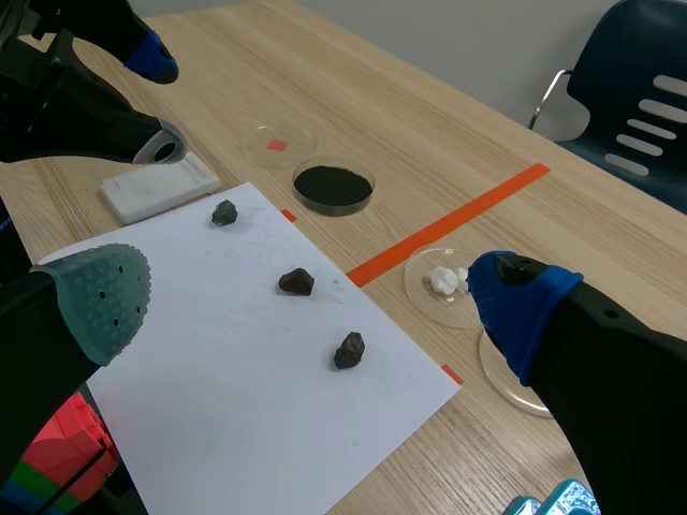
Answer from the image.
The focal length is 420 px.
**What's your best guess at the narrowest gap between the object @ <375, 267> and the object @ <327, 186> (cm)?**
5.2

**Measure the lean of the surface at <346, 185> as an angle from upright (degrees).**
89

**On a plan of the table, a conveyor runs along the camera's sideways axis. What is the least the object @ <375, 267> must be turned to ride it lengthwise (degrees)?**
39

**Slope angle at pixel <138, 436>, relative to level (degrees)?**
1

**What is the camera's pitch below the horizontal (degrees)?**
48

